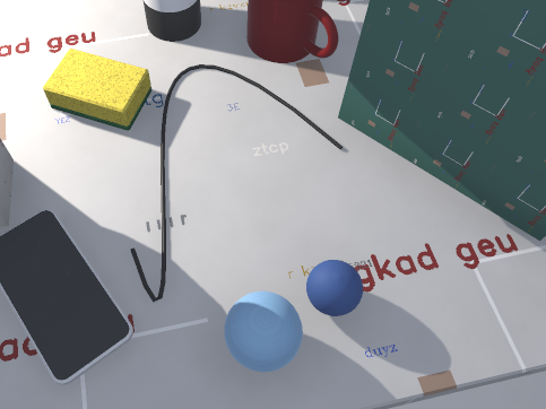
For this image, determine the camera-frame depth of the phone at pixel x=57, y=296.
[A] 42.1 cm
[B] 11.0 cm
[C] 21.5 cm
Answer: A
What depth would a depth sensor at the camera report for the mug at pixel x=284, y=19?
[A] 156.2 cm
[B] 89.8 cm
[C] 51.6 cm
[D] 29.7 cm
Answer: C
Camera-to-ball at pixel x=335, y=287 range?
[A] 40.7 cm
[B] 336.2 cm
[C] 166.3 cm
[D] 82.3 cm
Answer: A
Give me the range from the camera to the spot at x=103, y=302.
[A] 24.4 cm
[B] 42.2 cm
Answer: B
